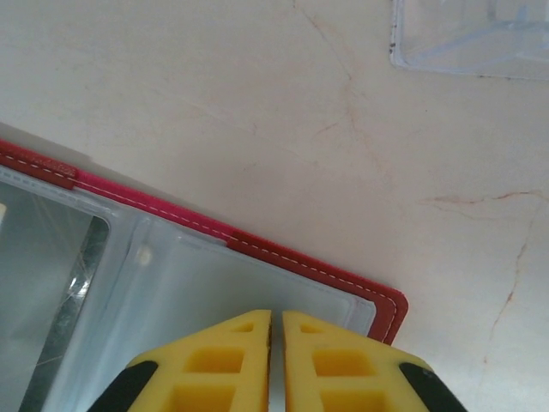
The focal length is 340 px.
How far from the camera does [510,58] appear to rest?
10.0cm

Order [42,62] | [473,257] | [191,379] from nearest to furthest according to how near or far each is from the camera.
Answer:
1. [191,379]
2. [42,62]
3. [473,257]

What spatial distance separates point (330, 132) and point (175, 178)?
0.046m

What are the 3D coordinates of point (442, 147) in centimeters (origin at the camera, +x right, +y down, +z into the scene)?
(5.1, -1.8, 10.2)

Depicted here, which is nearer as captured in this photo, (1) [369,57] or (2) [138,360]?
(2) [138,360]

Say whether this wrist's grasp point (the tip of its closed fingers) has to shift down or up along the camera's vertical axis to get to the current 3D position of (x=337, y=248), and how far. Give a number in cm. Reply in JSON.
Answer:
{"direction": "up", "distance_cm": 2.1}

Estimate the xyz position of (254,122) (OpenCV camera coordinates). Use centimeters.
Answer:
(-0.5, -2.3, 9.4)

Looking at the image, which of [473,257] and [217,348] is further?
[473,257]

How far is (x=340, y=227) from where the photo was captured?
101 millimetres

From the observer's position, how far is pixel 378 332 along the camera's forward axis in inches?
4.16

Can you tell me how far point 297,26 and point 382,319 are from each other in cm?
9.0

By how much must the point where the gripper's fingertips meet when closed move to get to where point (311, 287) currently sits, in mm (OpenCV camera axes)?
(10, -9, 7)

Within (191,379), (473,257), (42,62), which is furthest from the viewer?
(473,257)

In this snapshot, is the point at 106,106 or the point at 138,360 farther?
the point at 106,106

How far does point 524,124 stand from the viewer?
10.4 cm

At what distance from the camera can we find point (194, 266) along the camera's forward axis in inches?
3.80

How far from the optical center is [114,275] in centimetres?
9.4

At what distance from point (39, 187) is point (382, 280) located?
0.332 ft

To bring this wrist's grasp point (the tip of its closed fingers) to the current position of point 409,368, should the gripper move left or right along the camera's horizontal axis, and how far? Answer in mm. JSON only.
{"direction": "right", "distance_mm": 24}

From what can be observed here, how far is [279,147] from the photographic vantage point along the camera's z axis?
9.5 cm

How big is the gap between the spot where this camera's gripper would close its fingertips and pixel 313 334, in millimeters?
21

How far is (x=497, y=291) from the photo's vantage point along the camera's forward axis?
4.35 inches

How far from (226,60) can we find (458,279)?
0.097 m

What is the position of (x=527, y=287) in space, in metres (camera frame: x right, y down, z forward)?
(0.085, 0.027, 0.112)

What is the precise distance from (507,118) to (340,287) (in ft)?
0.240

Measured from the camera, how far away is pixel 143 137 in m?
0.091

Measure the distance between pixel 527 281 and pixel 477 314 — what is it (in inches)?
0.81
